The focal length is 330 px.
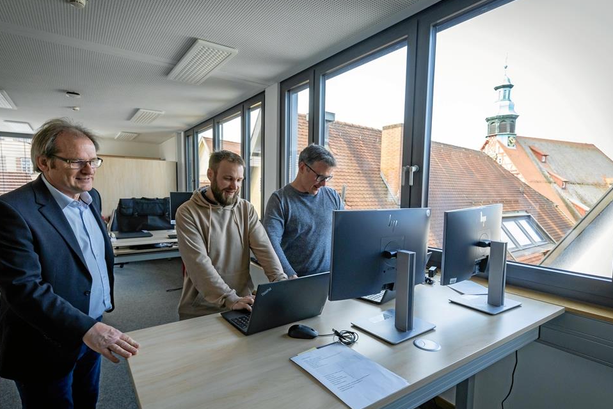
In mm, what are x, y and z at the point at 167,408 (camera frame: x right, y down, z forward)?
(-356, 524, 815)

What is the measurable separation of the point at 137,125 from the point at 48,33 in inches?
157

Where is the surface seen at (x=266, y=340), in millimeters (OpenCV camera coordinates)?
(-149, 502, 1191)

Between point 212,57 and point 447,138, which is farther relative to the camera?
point 212,57

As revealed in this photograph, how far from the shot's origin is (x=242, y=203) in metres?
1.80

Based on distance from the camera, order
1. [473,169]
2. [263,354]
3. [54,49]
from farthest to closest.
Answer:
[54,49] > [473,169] > [263,354]

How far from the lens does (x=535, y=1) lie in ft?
6.39

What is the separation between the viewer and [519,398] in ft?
5.91

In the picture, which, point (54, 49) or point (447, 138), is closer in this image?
point (447, 138)

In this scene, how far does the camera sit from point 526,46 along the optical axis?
1.96m

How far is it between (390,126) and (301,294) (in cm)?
183

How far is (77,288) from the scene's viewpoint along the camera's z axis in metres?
1.24

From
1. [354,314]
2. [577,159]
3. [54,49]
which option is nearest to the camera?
[354,314]

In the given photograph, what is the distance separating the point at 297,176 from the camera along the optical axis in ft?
6.96

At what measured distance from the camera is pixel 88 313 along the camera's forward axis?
1316mm

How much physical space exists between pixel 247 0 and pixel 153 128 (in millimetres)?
5424

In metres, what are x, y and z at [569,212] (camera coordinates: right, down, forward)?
(1.40, 0.05, 1.81)

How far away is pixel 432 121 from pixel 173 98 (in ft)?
11.7

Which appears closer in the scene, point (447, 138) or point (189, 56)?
point (447, 138)

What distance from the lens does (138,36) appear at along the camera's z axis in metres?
2.68

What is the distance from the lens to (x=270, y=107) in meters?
4.01

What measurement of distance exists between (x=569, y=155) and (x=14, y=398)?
11.9ft

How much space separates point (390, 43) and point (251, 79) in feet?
5.71
